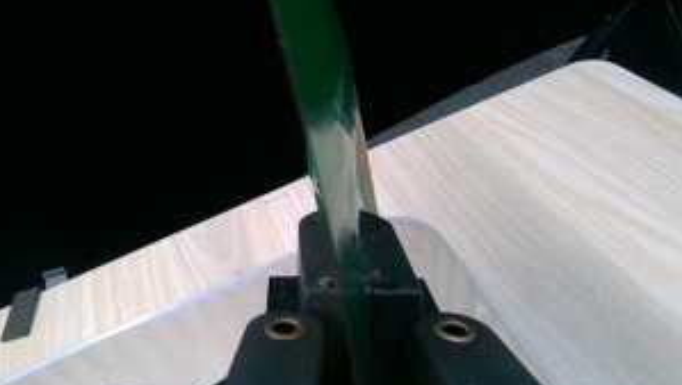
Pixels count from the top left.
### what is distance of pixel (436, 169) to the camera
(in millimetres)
about 385 mm

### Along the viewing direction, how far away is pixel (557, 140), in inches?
about 15.2 in

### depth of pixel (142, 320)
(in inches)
about 8.6 in

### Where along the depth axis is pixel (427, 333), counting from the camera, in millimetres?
about 70 mm

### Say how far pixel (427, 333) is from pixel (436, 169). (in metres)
about 0.322 m

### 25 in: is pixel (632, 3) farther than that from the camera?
yep

